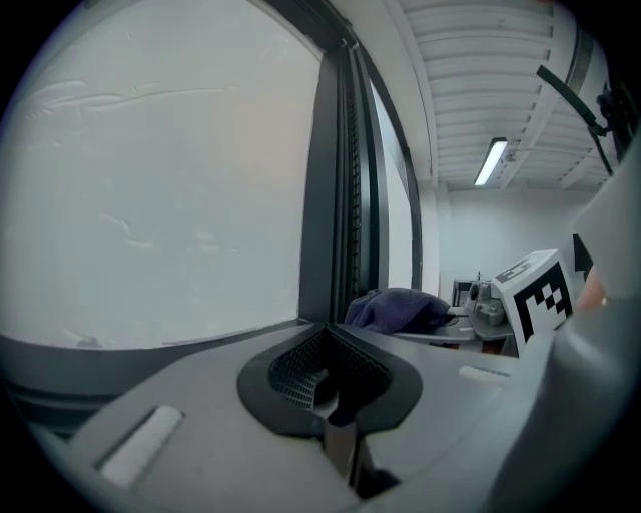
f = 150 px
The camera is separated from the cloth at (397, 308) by 5 inches.
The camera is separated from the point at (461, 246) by 83 inches.
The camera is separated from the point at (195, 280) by 4 inches.
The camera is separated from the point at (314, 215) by 8 inches.
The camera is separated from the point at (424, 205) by 78 inches.
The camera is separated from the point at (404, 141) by 54 inches.
